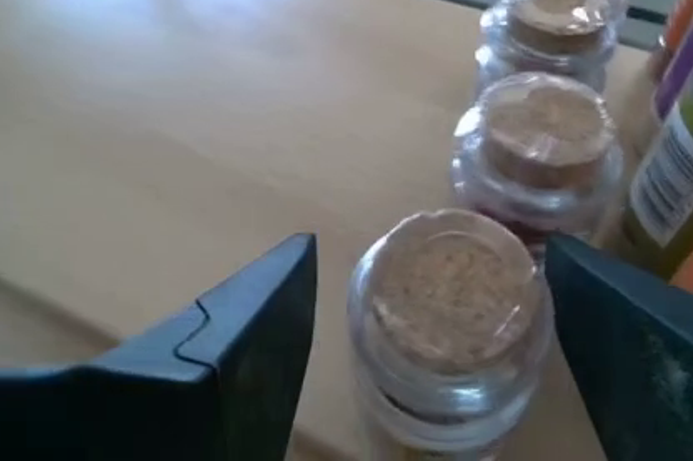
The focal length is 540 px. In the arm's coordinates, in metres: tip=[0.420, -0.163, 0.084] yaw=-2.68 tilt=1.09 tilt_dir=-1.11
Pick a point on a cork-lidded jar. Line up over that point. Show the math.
Cork-lidded jar: pixel (452, 298)
Spot straight below the gripper: (435, 253)
Error right in the image ≈ 0.001 m
Error up in the image ≈ -0.014 m
Image right, in the arm's axes = (cos(yaw), sin(yaw)) = (cos(-2.68), sin(-2.68)) = (-0.895, -0.445)
Image up, in the arm's axes = (-sin(yaw), cos(yaw)) = (0.445, -0.895)
Move = error right · image right + error up · image up = 0.001 · (-0.895, -0.445) + (-0.014) · (0.445, -0.895) = (-0.007, 0.012) m
Target = tip + move = (0.420, -0.163) + (-0.007, 0.012) = (0.413, -0.151) m
Distance to move = √((-0.007)² + 0.012²) = 0.014 m
Lined up before moving (within 0.02 m)? 0.014 < 0.02, so yes
